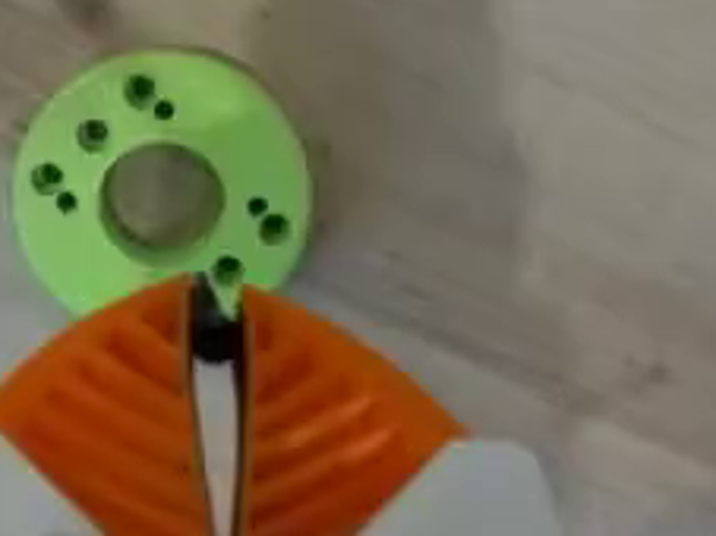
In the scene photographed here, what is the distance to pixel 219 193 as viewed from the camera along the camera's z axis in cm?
34.7

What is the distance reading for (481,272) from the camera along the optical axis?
0.376m

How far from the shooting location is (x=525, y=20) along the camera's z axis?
349mm

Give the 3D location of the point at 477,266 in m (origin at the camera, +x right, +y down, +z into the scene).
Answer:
(0.037, -0.001, 0.375)

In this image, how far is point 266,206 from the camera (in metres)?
0.342

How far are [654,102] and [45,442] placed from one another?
10.63 inches

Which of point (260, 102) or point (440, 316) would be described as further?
point (440, 316)

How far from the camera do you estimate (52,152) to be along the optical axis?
1.063 ft

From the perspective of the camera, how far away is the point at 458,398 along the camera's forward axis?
1.279 ft

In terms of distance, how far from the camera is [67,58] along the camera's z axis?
13.16 inches

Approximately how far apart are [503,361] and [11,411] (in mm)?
264

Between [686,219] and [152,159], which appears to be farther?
[686,219]

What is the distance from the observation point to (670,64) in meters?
0.360

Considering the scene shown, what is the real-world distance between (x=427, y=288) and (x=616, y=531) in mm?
115

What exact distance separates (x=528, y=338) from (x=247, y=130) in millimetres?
119

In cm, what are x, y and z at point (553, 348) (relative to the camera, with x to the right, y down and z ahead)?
(6.2, 2.6, 38.8)

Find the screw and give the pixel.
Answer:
(212, 332)

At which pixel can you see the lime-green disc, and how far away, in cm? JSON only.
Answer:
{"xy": [162, 190], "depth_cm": 35.2}

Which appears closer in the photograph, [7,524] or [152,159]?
[7,524]
